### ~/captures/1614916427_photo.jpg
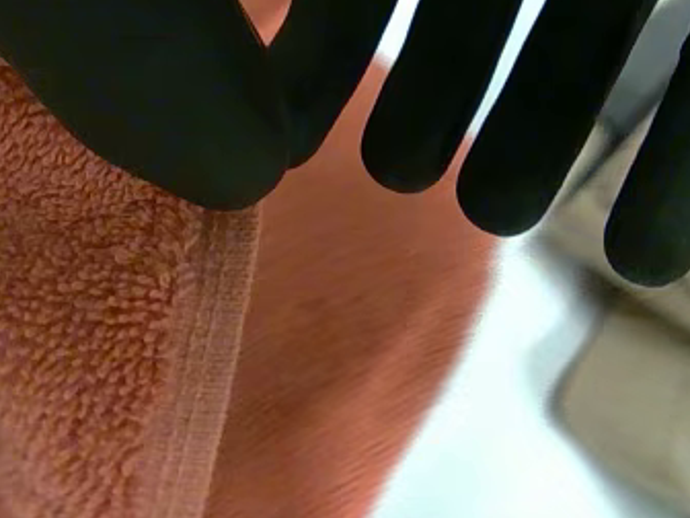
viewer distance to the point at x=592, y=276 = 26.8 centimeters.
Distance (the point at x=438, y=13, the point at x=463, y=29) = 0.5 centimeters.
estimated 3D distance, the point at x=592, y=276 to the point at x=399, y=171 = 15.6 centimeters.
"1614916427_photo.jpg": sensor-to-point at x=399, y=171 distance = 13.3 centimeters.
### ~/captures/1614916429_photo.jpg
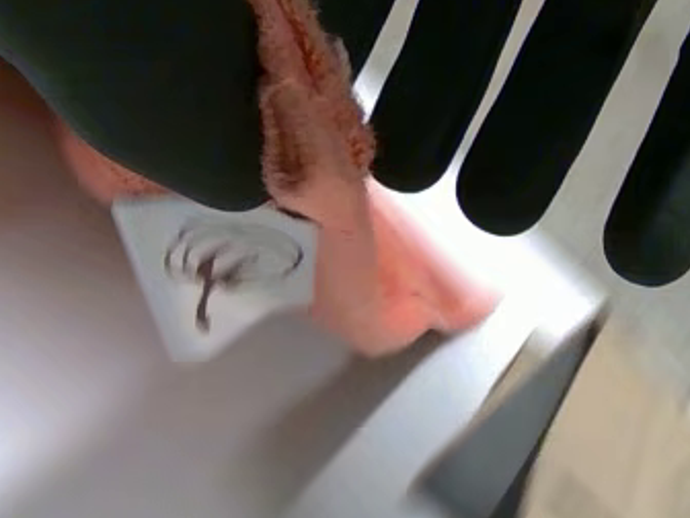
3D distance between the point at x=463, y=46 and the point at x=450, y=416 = 22.8 centimeters.
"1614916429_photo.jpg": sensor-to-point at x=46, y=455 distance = 22.4 centimeters.
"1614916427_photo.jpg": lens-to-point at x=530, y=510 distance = 22.7 centimeters.
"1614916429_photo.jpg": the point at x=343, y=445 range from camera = 28.9 centimeters.
